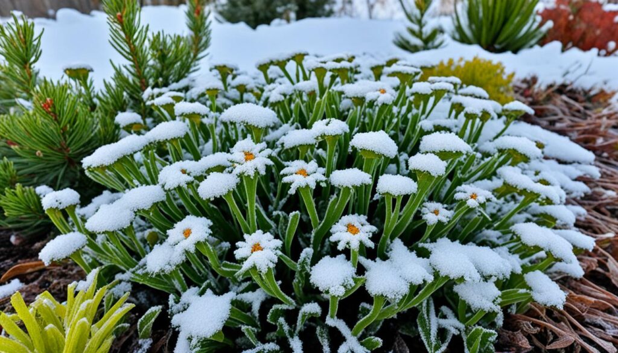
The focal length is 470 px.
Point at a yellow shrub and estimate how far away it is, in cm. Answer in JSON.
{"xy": [477, 76], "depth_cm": 89.2}
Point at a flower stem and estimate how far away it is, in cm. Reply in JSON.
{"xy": [369, 316], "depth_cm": 41.1}
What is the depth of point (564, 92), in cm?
107.0
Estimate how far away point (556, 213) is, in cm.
52.4
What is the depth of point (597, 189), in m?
0.750
